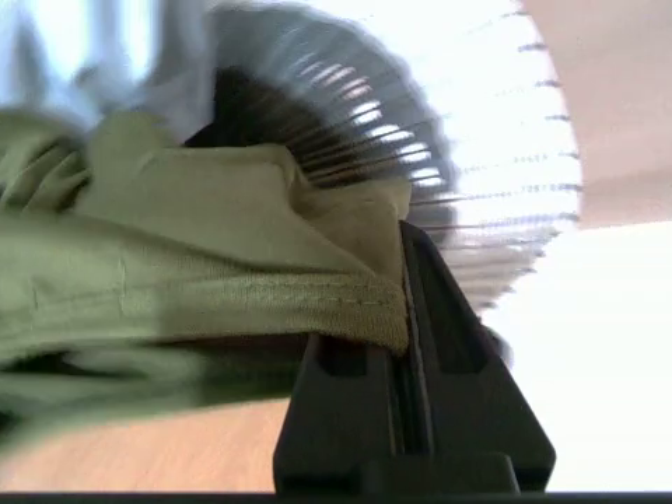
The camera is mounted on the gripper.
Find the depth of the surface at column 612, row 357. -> about 70.8 cm
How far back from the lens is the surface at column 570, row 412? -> about 70.6 cm
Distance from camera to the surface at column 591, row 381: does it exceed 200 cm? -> no
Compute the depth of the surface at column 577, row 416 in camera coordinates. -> about 69.7 cm
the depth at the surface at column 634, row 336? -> about 70.1 cm
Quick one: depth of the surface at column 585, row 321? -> about 77.3 cm
